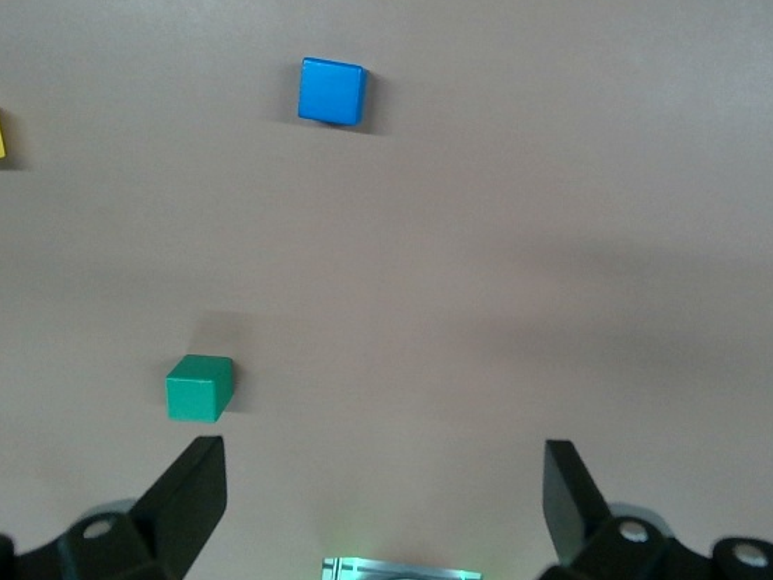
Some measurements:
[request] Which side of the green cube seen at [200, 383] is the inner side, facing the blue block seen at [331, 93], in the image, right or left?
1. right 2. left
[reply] 1
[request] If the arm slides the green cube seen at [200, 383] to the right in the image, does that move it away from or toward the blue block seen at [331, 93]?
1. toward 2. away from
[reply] 1
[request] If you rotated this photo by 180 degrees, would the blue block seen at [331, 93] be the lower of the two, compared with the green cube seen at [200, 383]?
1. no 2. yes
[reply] 2
